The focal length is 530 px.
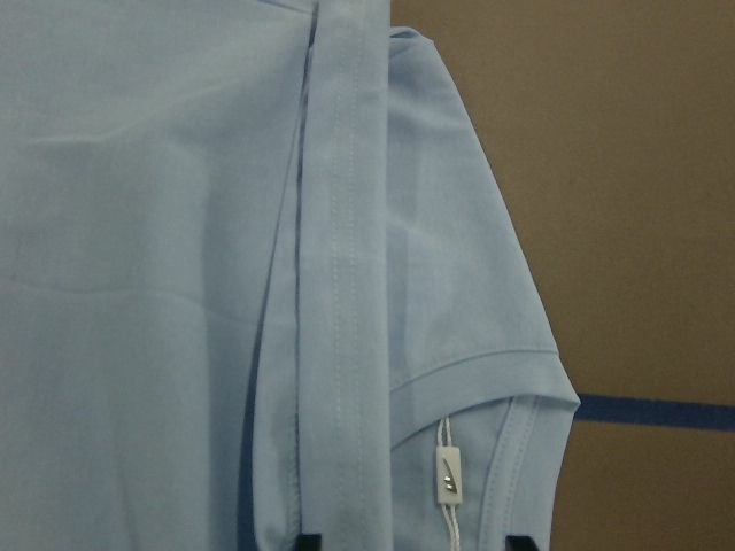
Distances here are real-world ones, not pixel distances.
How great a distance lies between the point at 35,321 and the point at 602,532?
0.21 m

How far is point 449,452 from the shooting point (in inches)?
7.26

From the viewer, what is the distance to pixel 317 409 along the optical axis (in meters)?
0.18

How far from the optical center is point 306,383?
186 millimetres

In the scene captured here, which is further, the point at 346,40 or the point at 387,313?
the point at 346,40

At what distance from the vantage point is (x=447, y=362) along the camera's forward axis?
0.20 m

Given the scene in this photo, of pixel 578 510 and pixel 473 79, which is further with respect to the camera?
pixel 473 79

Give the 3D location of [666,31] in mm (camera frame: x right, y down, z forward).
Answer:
(161, -131, 286)

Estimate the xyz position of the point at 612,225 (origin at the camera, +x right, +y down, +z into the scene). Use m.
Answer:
(0.107, -0.021, 0.233)

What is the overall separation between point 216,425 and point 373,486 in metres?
0.06

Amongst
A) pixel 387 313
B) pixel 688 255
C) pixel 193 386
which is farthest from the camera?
pixel 688 255

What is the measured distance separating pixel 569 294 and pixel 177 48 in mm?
198

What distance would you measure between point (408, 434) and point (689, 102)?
0.22m

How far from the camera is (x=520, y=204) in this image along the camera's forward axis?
0.756ft

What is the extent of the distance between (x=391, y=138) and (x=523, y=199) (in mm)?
63

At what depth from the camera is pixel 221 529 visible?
0.541ft

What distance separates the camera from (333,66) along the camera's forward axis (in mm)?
234

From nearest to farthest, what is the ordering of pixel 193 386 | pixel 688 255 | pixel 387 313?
pixel 193 386 < pixel 387 313 < pixel 688 255

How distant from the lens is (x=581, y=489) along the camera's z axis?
0.622 ft

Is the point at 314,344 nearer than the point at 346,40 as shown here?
Yes

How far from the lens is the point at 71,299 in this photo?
185 mm

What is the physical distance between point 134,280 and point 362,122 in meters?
0.11

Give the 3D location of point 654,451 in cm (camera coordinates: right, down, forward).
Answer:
(10.7, 6.7, 19.8)
